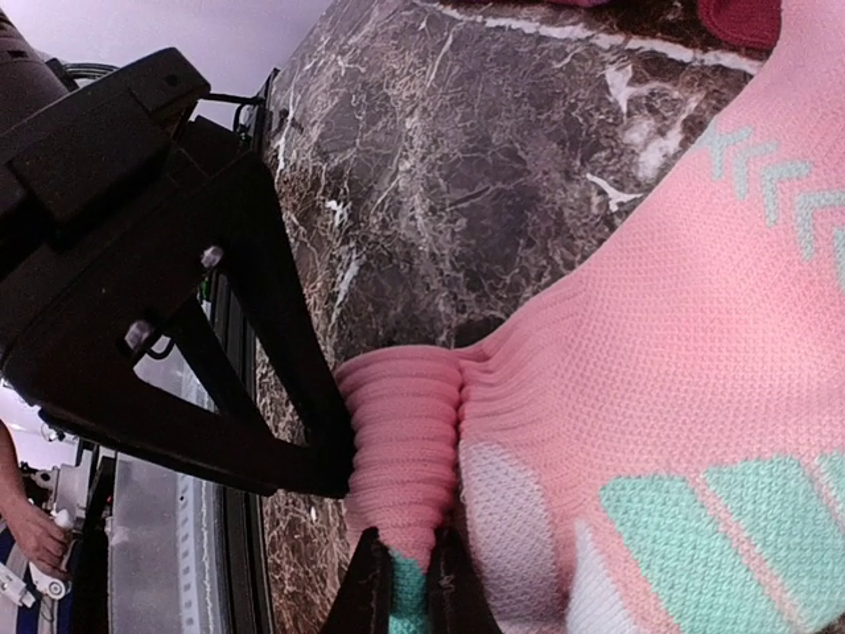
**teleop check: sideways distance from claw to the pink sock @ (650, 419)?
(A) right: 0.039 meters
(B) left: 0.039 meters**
A

